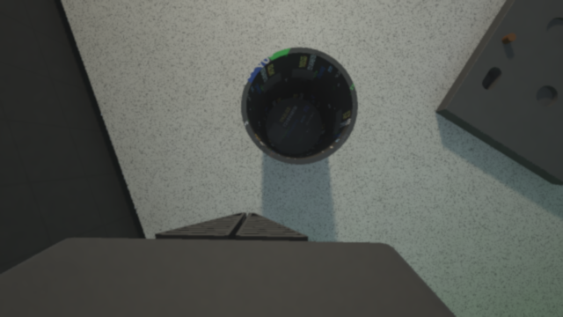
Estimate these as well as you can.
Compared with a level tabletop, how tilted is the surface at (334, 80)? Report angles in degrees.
89 deg.
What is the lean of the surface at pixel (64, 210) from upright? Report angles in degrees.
0 deg.
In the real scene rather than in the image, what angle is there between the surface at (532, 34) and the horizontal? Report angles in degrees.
0 deg.
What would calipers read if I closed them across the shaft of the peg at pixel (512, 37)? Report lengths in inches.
0.3 inches.
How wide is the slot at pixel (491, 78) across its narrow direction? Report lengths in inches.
0.6 inches.
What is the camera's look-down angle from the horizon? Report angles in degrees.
89 deg.
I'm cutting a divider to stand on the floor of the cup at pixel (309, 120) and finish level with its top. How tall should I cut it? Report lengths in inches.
4.5 inches.
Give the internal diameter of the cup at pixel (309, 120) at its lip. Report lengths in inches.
3.0 inches.
